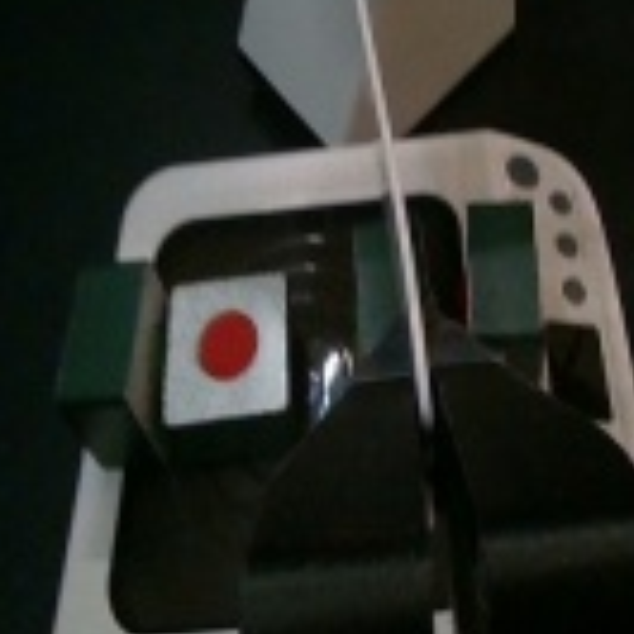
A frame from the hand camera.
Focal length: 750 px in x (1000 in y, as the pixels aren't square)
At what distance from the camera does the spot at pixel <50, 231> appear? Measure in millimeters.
Somewhere near 384 mm.
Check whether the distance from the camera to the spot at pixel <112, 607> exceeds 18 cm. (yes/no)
Yes.
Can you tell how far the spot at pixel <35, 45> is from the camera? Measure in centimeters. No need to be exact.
About 46 cm.
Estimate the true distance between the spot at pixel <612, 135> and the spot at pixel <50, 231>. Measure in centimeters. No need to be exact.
It comes to 28 cm.
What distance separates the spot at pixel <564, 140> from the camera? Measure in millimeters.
344 mm from the camera.
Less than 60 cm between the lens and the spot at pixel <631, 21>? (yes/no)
Yes.
